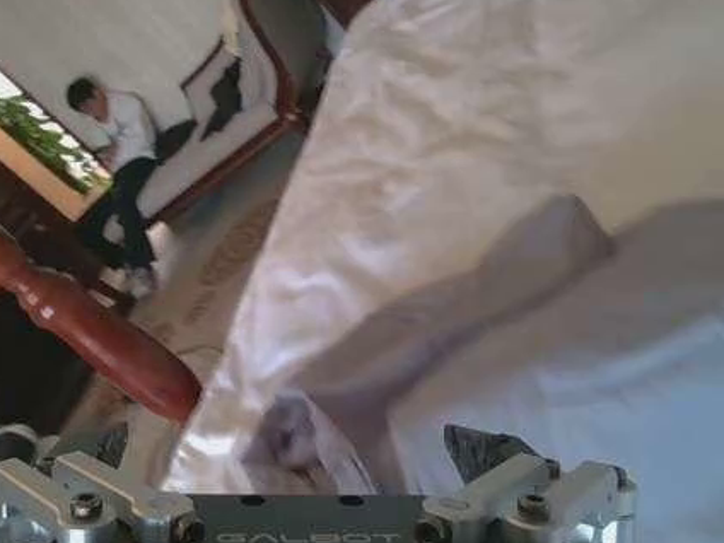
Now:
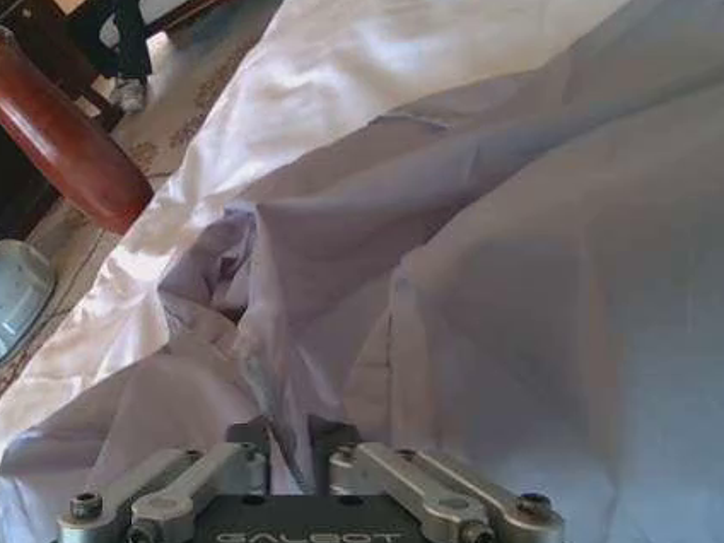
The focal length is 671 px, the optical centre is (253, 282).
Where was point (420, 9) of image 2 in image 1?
[384, 221]
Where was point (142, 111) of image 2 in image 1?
[153, 295]
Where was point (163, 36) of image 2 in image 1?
[161, 226]
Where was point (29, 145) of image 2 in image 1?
[98, 362]
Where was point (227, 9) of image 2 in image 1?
[215, 192]
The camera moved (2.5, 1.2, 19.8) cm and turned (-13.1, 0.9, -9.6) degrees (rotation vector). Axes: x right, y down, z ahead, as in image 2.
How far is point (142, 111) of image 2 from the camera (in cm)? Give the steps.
Same point in image 1: (153, 295)
Lens distortion: small
With the camera's turn undone = (153, 295) rotated by (13.1, -0.9, 9.6) degrees = (152, 122)
Parallax in y = 122 − 111 = 11 px
Pixels from centre = 122 − 282 = -160 px
Depth = (focal length × move down − pixels from centre × move ahead) ÷ parallax = (671 × 1.2 − (-160) × 19.8) ÷ 11 = (805.2 − (-3168)) ÷ 11 = 3973.2 ÷ 11 = 361.2 cm
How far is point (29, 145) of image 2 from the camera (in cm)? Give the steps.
Same point in image 1: (98, 362)
Lens distortion: small
With the camera's turn undone = (98, 362) rotated by (13.1, -0.9, 9.6) degrees = (88, 180)
Parallax in x = 88 − 29 = 59 px
Pixels from centre = 88 − 253 = -165 px
Depth = (focal length × move right − pixels from centre × move ahead) ÷ parallax = (671 × 2.5 − (-165) × 19.8) ÷ 59 = (1677.5 − (-3267)) ÷ 59 = 4944.5 ÷ 59 = 83.8 cm
